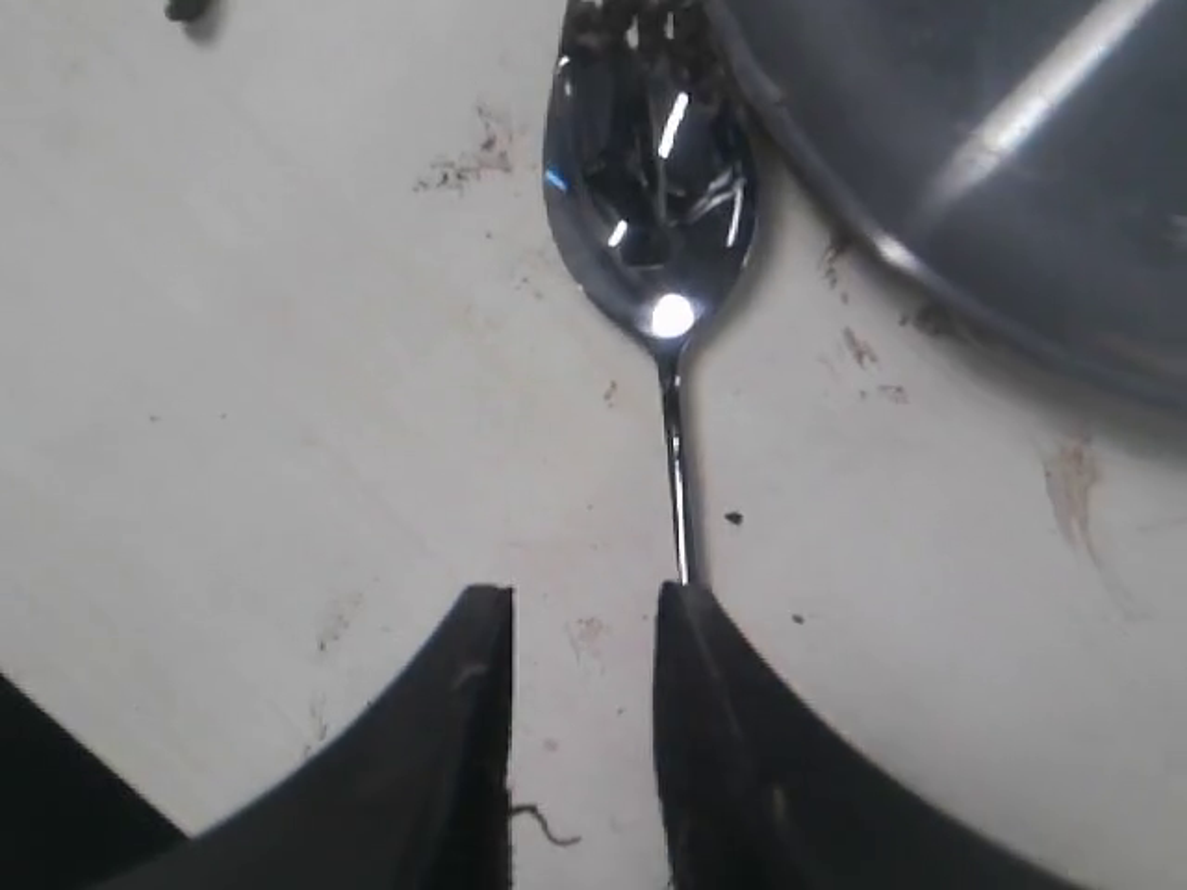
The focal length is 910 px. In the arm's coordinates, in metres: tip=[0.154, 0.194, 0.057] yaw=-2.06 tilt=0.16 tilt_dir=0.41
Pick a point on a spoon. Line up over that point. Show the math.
Spoon: at (653, 177)
Going straight down, the gripper lands at: (625, 482)
Error right in the image: about 0.003 m
Error up in the image: about 0.060 m
Image right, in the arm's axes = (cos(yaw), sin(yaw)) = (cos(-2.06), sin(-2.06)) = (-0.470, -0.883)
Image up, in the arm's axes = (-sin(yaw), cos(yaw)) = (0.883, -0.470)
Move = error right * image right + error up * image up = 0.003 * (-0.470, -0.883) + 0.060 * (0.883, -0.470) = (0.052, -0.031) m
Target = tip + move = (0.154, 0.194) + (0.052, -0.031) = (0.206, 0.163) m
Distance to move = sqrt(0.052^2 + (-0.031)^2) = 0.061 m
Lined up to begin with (within 0.02 m)? 0.061 >= 0.02, so no
